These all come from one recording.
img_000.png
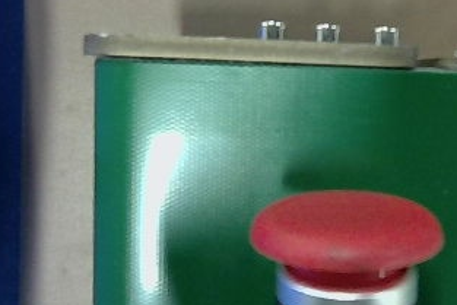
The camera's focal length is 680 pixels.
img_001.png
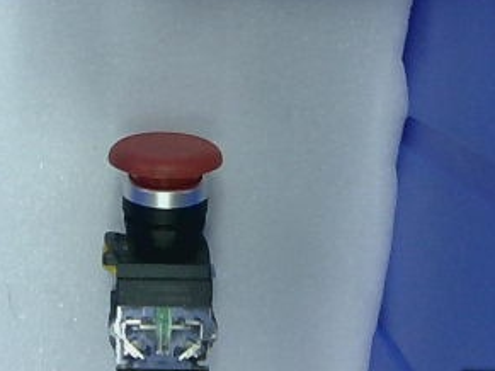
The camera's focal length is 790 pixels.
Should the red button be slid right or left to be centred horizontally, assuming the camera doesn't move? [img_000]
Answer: left
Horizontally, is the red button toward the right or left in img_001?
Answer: left
